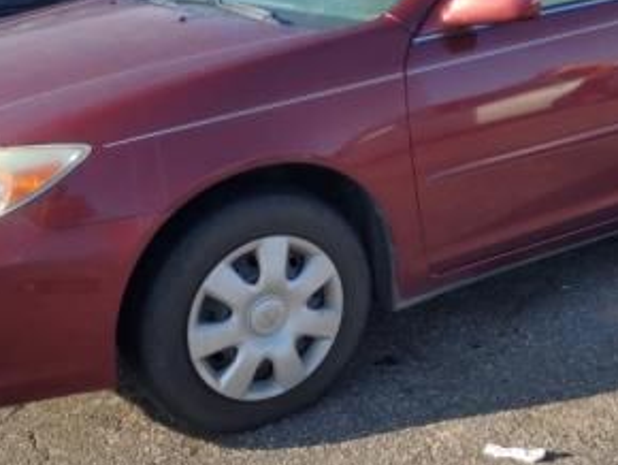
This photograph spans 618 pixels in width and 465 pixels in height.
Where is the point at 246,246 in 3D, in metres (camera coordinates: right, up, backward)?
(-0.17, -0.04, -2.93)

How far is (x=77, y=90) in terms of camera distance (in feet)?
9.61

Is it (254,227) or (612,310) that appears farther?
(612,310)

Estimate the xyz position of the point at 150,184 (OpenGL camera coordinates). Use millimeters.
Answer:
(-402, 125, -2770)

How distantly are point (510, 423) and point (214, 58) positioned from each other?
134 cm

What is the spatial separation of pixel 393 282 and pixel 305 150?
1.82ft

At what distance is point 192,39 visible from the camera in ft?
10.5

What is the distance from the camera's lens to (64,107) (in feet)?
9.31

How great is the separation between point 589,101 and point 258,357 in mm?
1347

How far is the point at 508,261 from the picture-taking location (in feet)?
11.3

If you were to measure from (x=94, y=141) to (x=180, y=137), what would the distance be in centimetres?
21

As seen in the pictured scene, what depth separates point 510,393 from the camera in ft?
10.6

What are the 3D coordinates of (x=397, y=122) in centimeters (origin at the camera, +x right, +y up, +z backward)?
(25, 32, -304)

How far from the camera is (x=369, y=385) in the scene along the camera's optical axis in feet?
11.0

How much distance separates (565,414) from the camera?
3.08m

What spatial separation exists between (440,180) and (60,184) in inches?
43.4

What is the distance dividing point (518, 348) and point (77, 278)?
149 cm

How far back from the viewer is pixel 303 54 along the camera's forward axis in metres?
2.99

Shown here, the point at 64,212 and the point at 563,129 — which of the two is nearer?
the point at 64,212

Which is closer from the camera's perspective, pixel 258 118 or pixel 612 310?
pixel 258 118

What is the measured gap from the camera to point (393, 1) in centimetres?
321
